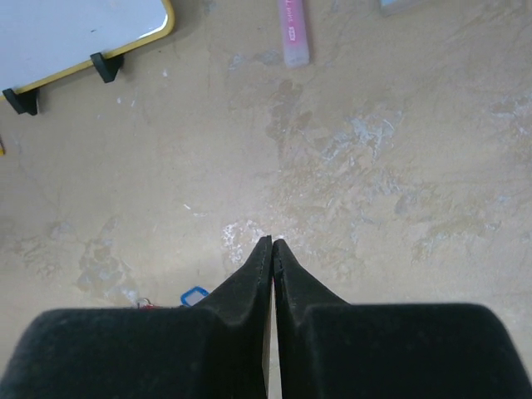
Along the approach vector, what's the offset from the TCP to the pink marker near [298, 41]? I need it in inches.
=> 8.7 in
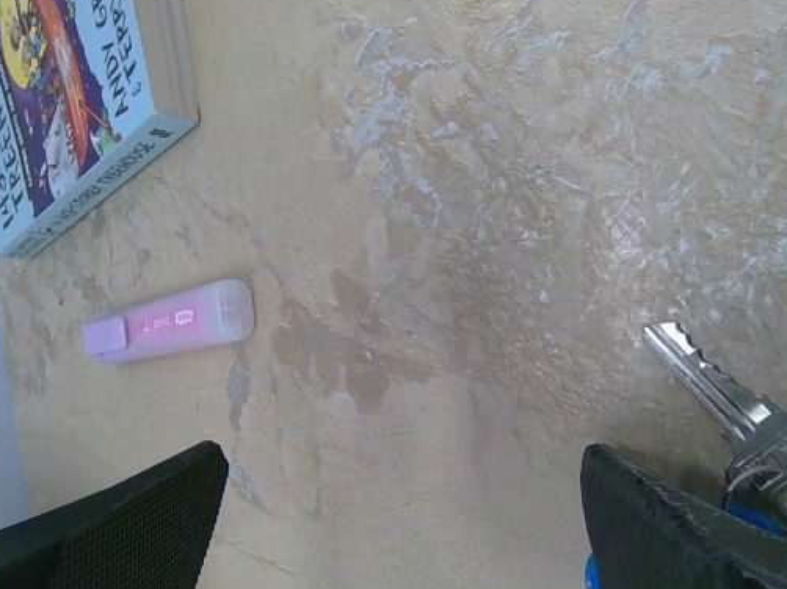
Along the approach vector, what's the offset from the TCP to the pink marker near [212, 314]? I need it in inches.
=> 3.3 in
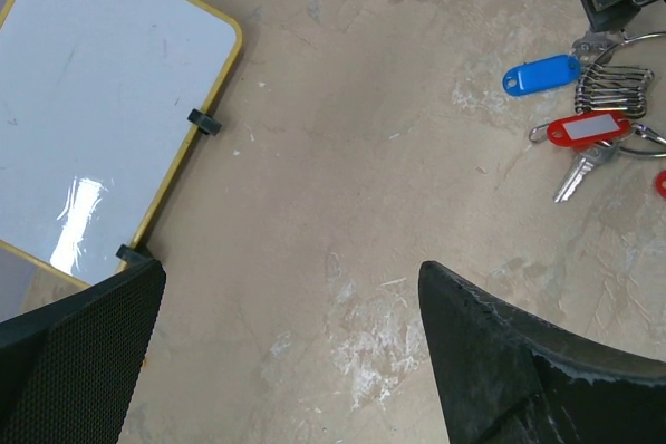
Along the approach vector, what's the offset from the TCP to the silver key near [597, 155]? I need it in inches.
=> 5.0 in
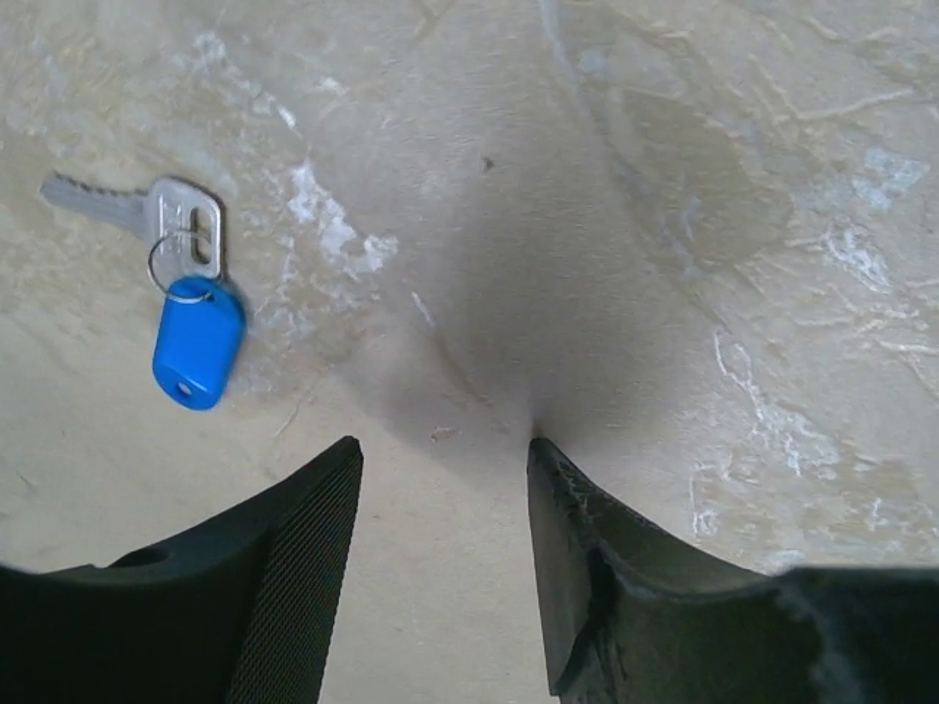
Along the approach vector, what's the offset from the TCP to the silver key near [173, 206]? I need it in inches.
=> 1.7 in
